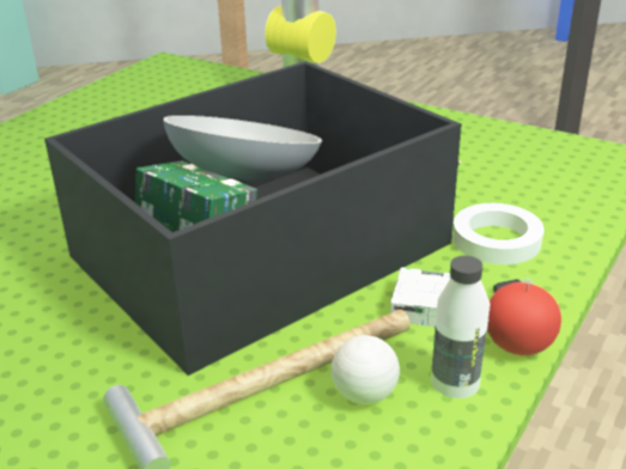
<question>What's the length of the vector from the bowl near [239, 151] to the bottle near [460, 330]?</question>
<answer>about 30.9 centimeters</answer>
<question>From the camera's viewpoint, is pixel [324, 86] closer in than pixel [90, 448]? (Y/N)</question>
<answer>N</answer>
<question>What's the 3D distance the hammer near [226, 394] to pixel [304, 47]?</question>
<answer>about 74.2 centimeters</answer>
<question>The bowl near [239, 151] nearer to the lens than the bottle near [460, 330]? (Y/N)</question>
<answer>N</answer>
<question>Give the depth of the hammer near [226, 394] relative to the camera.</question>
<answer>about 77.5 centimeters</answer>
<question>Say how far pixel [125, 152] is from pixel [390, 359].</question>
<answer>about 45.9 centimeters</answer>
<question>Work out which of pixel [304, 47] and pixel [125, 152] is closer to the camera.</question>
<answer>pixel [125, 152]</answer>
<question>Find the depth of pixel [390, 359].</question>
<answer>about 76.4 centimeters</answer>
